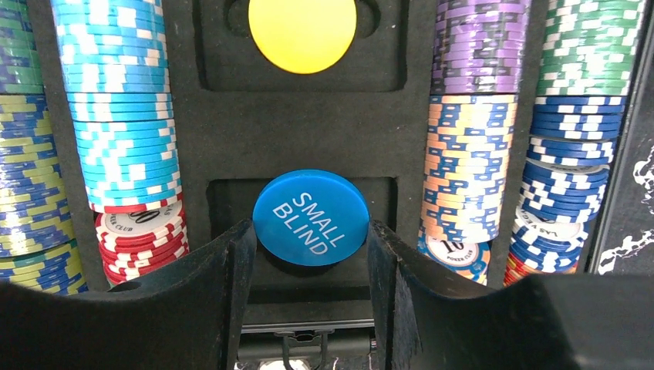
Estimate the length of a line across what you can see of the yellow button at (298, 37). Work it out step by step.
Physical size ≈ 4.7 cm
Opposite edges: (252, 37), (353, 37)
Size in pixels = 353 − 252 = 101 px
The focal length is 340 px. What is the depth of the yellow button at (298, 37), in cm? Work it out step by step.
Distance = focal length × physical size / size in pixels = 340 × 4.7 / 101 = 15.8 cm
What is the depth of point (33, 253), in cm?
14.4
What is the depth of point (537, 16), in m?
0.146
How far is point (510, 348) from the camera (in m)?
0.039
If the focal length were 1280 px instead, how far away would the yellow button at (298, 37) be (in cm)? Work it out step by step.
Distance = focal length × physical size / size in pixels = 1280 × 4.7 / 101 = 59.6 cm
